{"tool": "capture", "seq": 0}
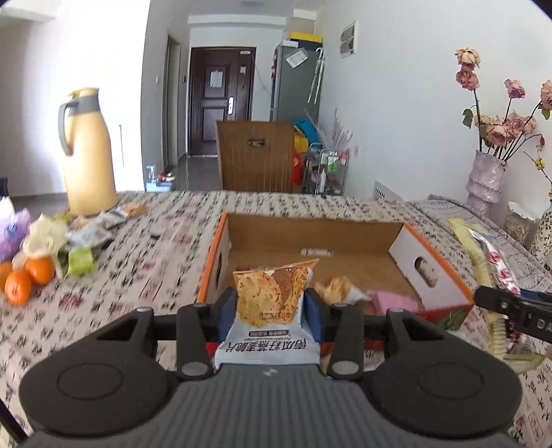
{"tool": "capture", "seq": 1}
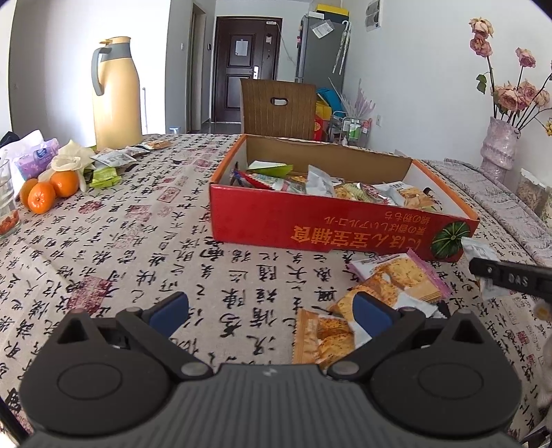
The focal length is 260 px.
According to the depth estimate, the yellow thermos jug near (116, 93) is 0.494 meters from the camera.
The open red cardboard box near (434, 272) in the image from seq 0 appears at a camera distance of 0.337 meters.
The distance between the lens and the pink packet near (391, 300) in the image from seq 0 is 0.318 meters.
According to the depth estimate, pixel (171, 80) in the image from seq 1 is 2.453 meters from the camera.
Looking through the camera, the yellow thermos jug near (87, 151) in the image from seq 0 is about 0.466 meters away.
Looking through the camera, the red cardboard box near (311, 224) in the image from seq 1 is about 0.266 meters away.
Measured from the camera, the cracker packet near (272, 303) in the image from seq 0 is 0.135 meters away.
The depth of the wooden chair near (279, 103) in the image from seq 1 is 1.187 meters.
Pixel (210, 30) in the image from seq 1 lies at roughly 3.361 meters from the camera.
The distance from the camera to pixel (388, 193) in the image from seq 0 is 1.490 meters.
